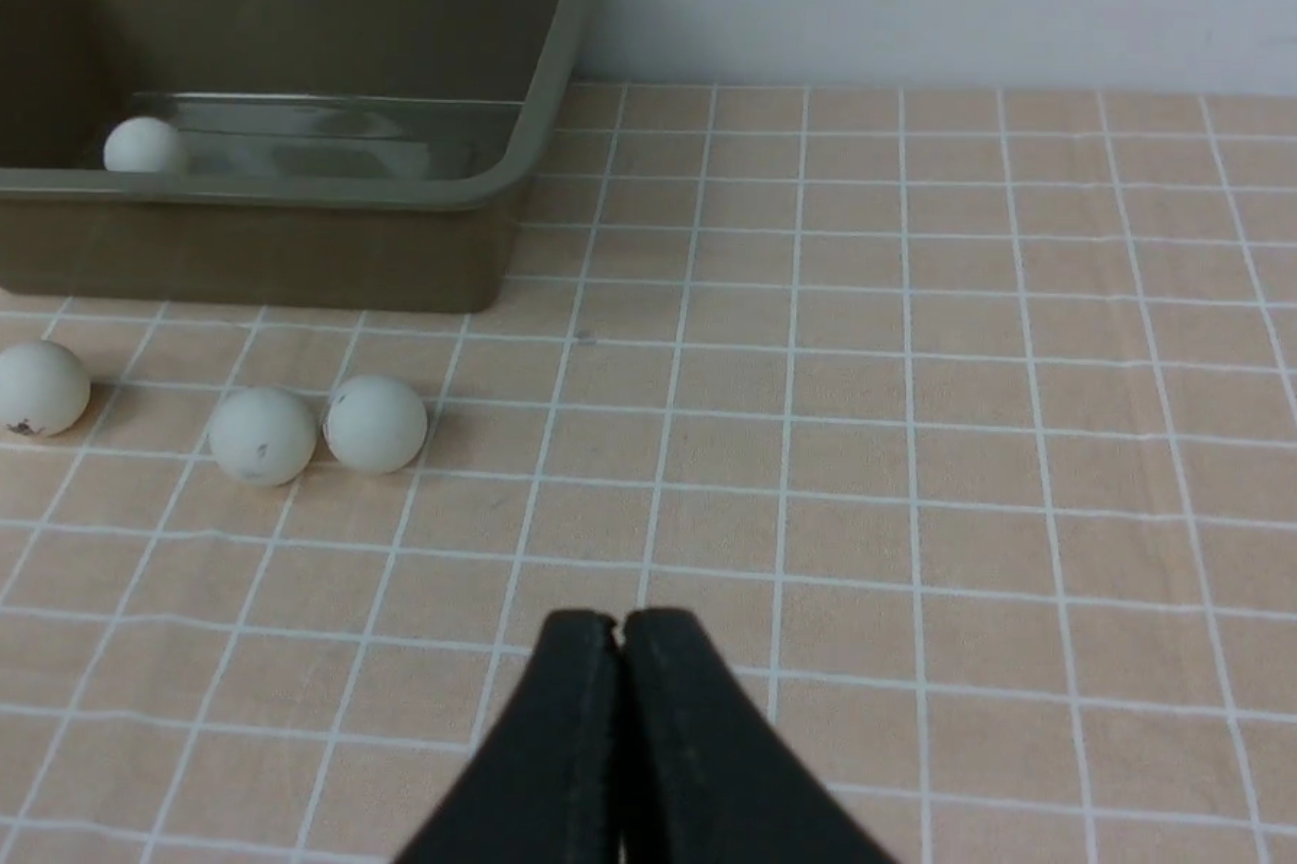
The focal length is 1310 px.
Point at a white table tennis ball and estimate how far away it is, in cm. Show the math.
Pixel: (36, 384)
Opposite edges: (29, 342), (44, 436)
Size in the image = √((44 − 29)² + (436 − 342)²) = 95 px
Real size ≈ 3.9 cm
Distance from the camera = focal length × real size ÷ size in the image = 1310 × 3.9 ÷ 95 = 53.8 cm
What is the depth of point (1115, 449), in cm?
49.3
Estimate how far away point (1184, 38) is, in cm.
63.4
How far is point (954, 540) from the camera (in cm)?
47.1
